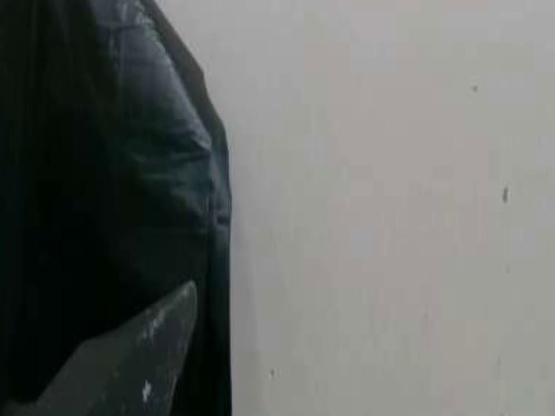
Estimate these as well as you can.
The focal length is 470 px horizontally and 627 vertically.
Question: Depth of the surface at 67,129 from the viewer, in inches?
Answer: 15.1 inches.

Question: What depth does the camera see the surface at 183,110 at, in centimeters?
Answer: 36.3 centimeters.

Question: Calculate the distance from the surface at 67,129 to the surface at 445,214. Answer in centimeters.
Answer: 31.1 centimeters.

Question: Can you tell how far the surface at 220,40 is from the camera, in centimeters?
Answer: 42.2 centimeters.

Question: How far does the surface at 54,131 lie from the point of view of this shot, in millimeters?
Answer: 386 millimeters.

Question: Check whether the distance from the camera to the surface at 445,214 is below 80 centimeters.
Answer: Yes.

